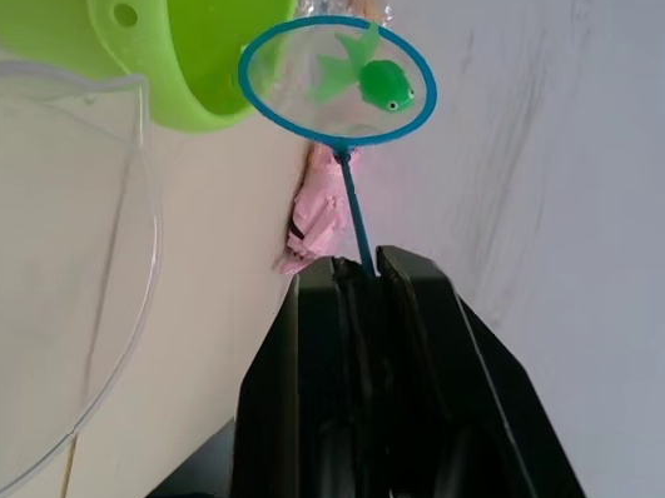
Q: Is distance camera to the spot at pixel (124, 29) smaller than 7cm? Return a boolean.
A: false
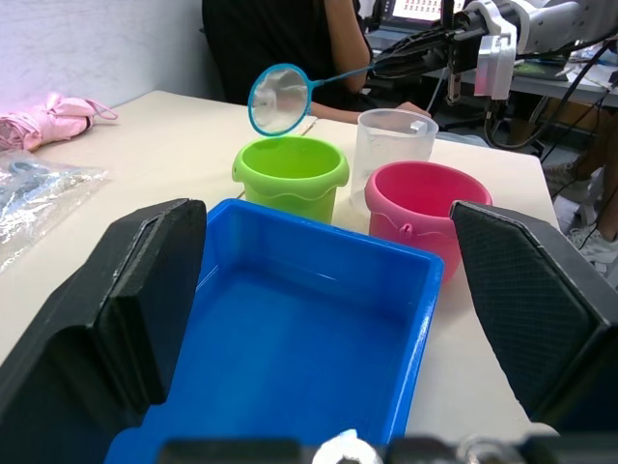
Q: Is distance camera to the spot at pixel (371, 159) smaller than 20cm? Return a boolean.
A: false
